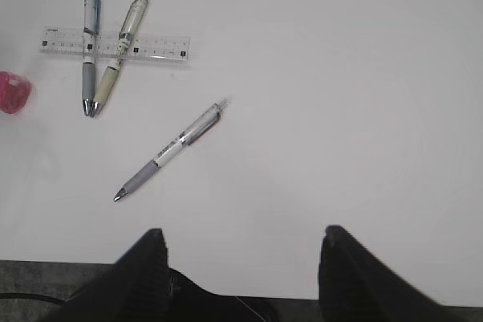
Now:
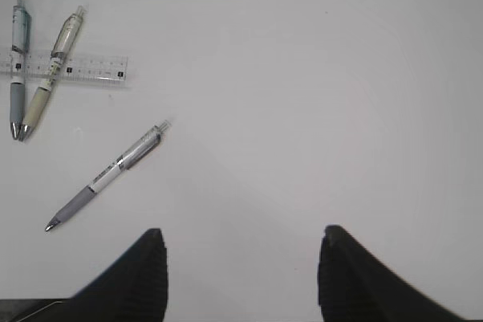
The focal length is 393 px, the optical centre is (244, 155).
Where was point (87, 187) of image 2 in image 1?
[152, 161]
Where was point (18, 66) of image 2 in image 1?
[89, 46]
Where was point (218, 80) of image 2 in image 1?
[277, 58]
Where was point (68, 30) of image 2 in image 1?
[135, 11]
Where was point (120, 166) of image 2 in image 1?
[182, 142]
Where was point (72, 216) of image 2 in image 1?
[138, 188]
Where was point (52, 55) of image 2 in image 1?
[120, 36]
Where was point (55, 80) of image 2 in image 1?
[123, 60]
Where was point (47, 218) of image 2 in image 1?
[115, 189]
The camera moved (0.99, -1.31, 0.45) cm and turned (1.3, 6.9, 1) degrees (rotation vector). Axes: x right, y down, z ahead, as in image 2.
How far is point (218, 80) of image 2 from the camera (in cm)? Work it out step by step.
In image 1: (277, 58)
Lens distortion: small
Without the rotation = (277, 58) rotated by (-1.3, -6.9, -1) degrees = (228, 68)
Disparity in y = 68 − 80 = -12 px
Pixels from centre = 68 − 155 = -87 px
Depth = (focal length × move down − pixels from centre × move ahead) / disparity = (393 × (-1.31) − (-87) × 0.45) / (-12) = (-514.83 − (-39.15)) / (-12) = -475.68 / (-12) = 39.6 cm
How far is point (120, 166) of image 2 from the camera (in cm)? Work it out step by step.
In image 1: (182, 142)
Lens distortion: small
Without the rotation = (182, 142) rotated by (-1.3, -6.9, -1) degrees = (132, 152)
Disparity in y = 152 − 166 = -14 px
Pixels from centre = 152 − 155 = -3 px
Depth = (focal length × move down − pixels from centre × move ahead) / disparity = (393 × (-1.31) − (-3) × 0.45) / (-14) = (-514.83 − (-1.35)) / (-14) = -513.48 / (-14) = 36.7 cm
